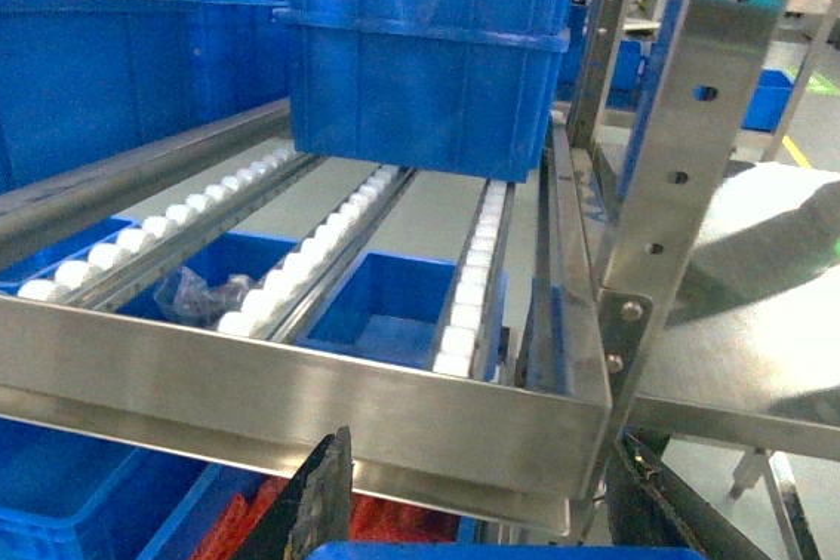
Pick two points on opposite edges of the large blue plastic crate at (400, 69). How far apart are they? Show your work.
Physical span ≈ 31.8 cm
Edge pixels: (292, 69), (557, 69)
Apparent span = 557 - 292 = 265 px
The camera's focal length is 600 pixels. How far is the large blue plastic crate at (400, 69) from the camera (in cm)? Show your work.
Distance from the camera = focal length × physical span / apparent span = 600 × 31.8 / 265 = 72.0 cm
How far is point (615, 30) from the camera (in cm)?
88.3
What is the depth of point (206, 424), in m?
0.36
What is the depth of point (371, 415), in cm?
33.2
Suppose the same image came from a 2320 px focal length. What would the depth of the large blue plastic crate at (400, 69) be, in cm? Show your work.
Distance from the camera = focal length × physical span / apparent span = 2320 × 31.8 / 265 = 278.4 cm
